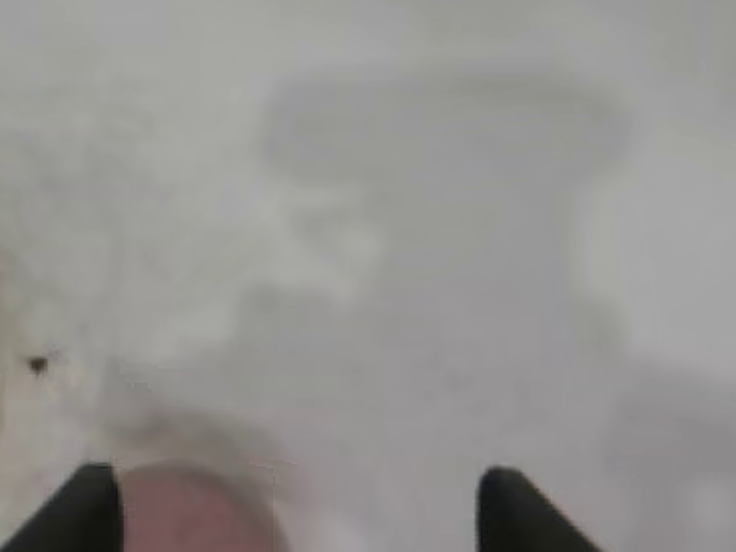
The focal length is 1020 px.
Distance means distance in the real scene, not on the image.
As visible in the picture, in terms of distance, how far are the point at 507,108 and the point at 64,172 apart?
11.9 centimetres

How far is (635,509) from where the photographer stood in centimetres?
26.2

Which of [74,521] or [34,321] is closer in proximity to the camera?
[74,521]

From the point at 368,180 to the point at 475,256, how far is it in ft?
0.112

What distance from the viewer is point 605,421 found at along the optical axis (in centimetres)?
26.2

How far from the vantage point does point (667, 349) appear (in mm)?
261

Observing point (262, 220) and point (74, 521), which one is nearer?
point (74, 521)

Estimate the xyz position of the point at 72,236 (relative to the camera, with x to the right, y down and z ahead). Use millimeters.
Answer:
(-80, -11, 274)

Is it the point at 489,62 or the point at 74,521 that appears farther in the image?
the point at 489,62

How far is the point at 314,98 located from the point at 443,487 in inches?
4.21

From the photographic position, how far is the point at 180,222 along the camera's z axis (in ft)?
0.893

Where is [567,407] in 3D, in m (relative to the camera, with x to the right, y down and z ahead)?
(0.050, 0.033, 0.263)

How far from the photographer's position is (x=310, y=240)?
26.9 centimetres

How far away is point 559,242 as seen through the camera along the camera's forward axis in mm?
263

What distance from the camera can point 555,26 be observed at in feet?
0.862

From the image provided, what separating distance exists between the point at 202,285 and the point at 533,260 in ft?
0.286

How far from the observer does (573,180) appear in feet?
0.861

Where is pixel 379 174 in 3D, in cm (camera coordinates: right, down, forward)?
(0.3, -2.7, 26.7)

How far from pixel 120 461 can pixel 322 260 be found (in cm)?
7.8

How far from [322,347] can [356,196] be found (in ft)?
0.134

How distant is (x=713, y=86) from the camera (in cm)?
25.9
